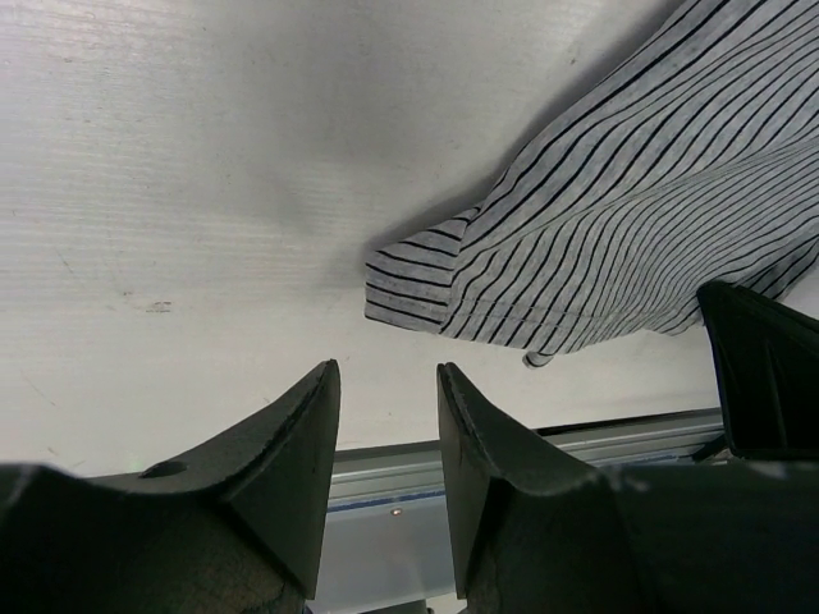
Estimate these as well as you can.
[request] How far from the tips of my gripper is the striped cloth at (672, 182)? (in metres)
[reply] Around 0.127 meters, I'd say.
